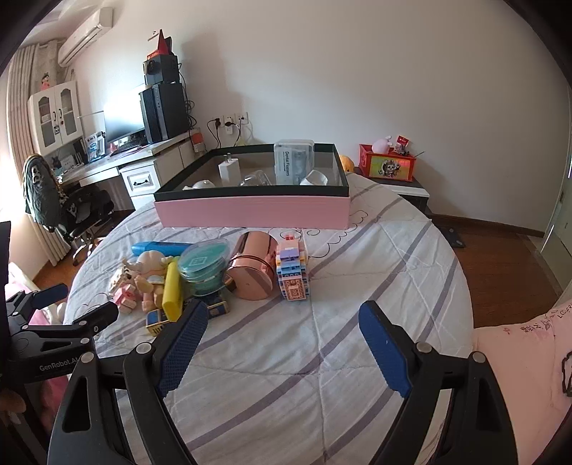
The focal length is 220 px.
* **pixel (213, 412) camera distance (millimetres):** 114
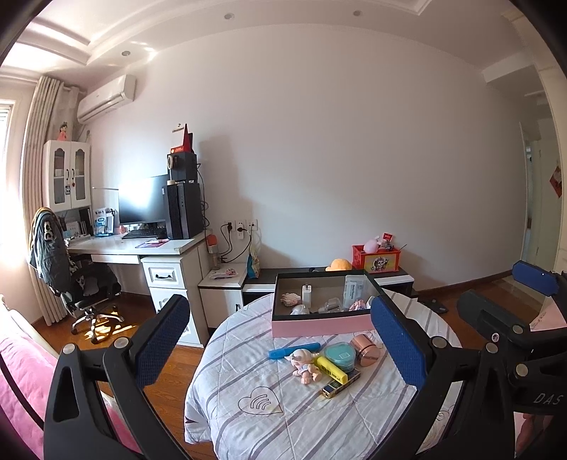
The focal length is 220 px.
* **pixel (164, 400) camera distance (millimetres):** 808
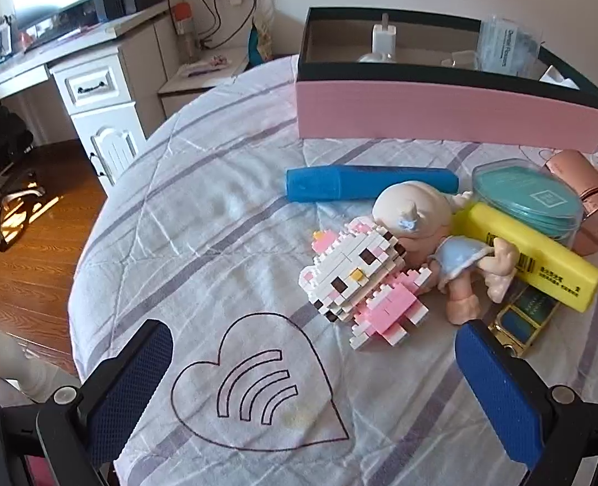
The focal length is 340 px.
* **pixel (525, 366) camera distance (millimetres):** 74
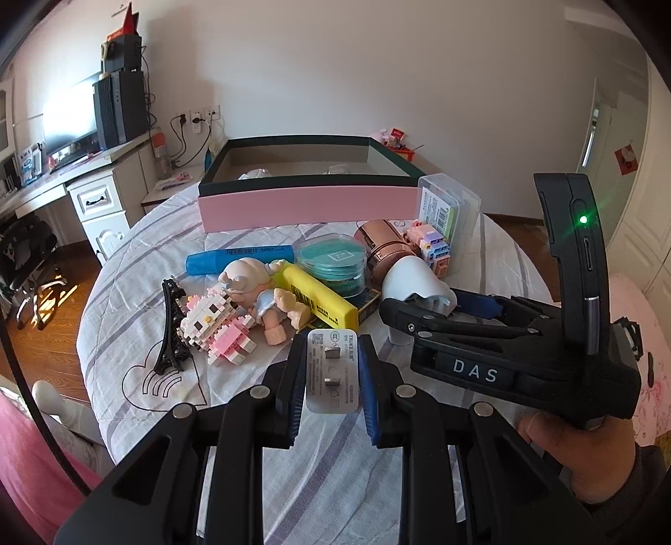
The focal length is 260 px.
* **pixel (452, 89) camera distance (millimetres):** 1206
